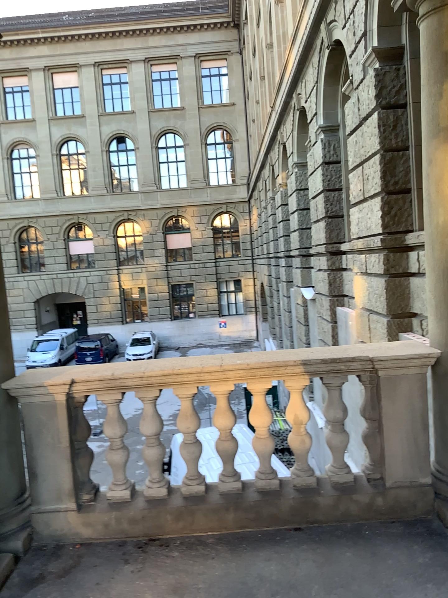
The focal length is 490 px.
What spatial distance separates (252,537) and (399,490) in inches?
35.8

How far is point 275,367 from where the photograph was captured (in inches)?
116

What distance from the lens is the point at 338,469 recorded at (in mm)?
2990

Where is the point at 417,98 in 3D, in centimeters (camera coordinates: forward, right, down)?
(301, 118, -118)

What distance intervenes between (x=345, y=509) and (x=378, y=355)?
0.94m

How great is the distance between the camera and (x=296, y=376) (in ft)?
9.63

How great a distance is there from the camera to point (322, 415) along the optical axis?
2.98 metres

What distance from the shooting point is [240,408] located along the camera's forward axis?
2969mm

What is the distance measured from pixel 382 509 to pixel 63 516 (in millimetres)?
1890

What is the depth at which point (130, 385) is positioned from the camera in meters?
2.95

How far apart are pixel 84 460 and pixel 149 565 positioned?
732mm

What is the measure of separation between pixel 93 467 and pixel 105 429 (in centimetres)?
24

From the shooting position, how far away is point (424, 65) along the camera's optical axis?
2883 mm

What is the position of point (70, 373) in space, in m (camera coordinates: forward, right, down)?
(2.95, -0.91, 0.48)

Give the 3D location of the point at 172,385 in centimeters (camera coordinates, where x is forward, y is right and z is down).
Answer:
(294, -30, 55)

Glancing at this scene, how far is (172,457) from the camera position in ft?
9.86

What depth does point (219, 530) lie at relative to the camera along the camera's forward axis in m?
2.88

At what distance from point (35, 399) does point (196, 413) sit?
946mm
